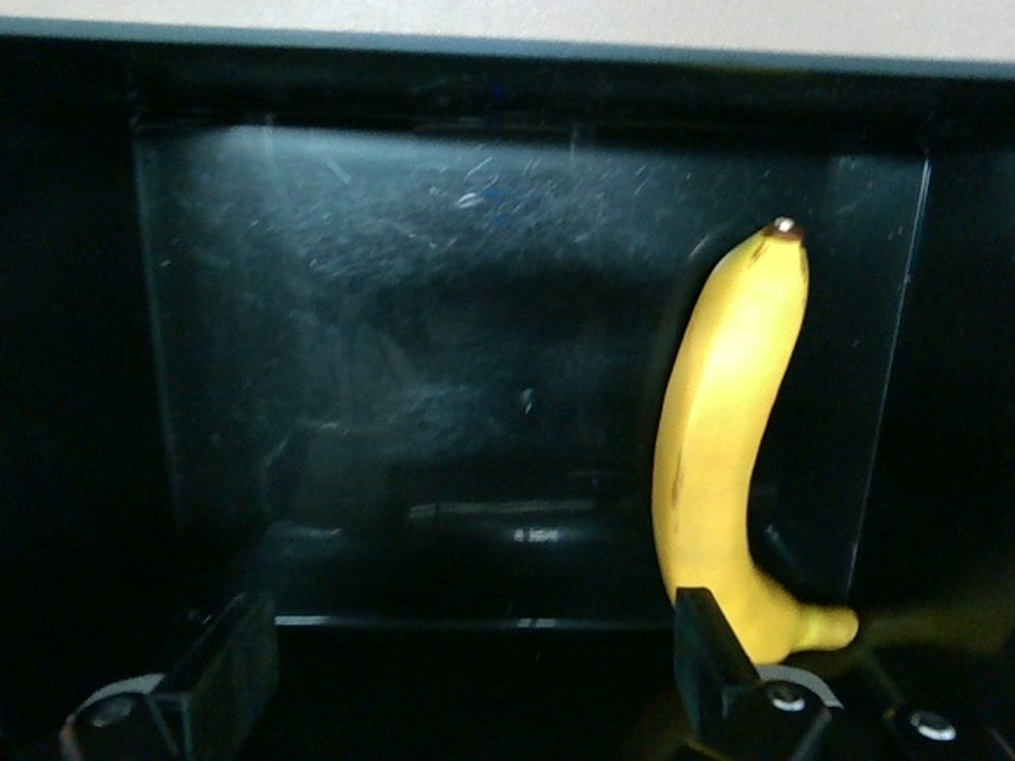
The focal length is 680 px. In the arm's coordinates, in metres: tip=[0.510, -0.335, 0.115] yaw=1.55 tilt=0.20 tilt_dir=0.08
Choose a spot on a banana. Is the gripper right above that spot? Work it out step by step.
Banana: pixel (726, 430)
Where the gripper would land: (490, 416)
Offset right in the image ≈ 0.087 m
Offset up in the image ≈ 0.006 m (measured in the arm's xy plane; from this camera angle, the point appears below the landing spot)
Image right, in the arm's axes = (cos(yaw), sin(yaw)) = (cos(1.55), sin(1.55)) = (0.021, 1.000)
Image up, in the arm's axes = (-sin(yaw), cos(yaw)) = (-1.000, 0.021)
Move = offset right · image right + offset up · image up = 0.087 · (0.021, 1.000) + 0.006 · (-1.000, 0.021) = (-0.004, 0.087) m
Goal = tip + move = (0.510, -0.335) + (-0.004, 0.087) = (0.506, -0.248) m
Length of the move = √((-0.004)² + 0.087²) = 0.087 m
Lined up (within 0.02 m)? 0.087 ≥ 0.02, so no
